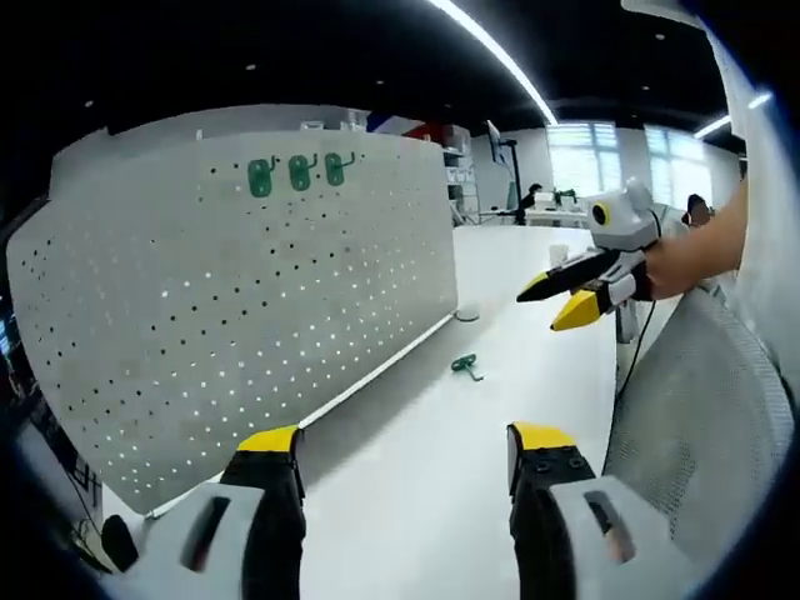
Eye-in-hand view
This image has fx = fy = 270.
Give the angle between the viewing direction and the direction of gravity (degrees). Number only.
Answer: 69
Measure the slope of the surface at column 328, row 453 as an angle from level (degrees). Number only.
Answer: 0
